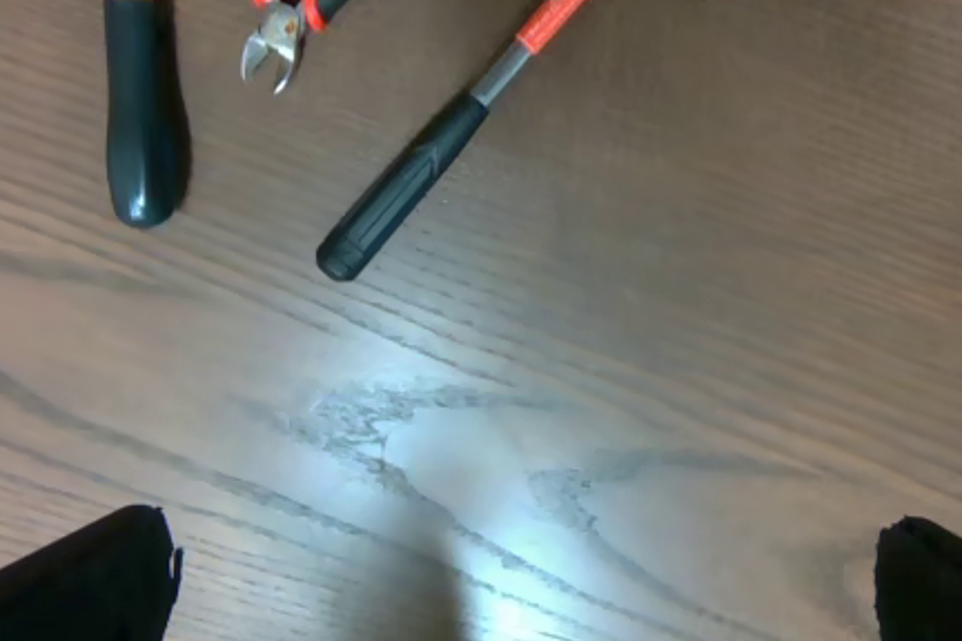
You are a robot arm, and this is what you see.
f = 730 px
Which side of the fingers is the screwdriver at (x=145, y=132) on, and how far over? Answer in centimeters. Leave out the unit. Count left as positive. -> 13
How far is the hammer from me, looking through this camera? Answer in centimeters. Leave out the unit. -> 26
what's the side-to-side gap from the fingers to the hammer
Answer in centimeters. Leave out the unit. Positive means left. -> 6
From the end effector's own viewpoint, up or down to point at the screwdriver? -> up
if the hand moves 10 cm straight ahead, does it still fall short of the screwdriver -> yep
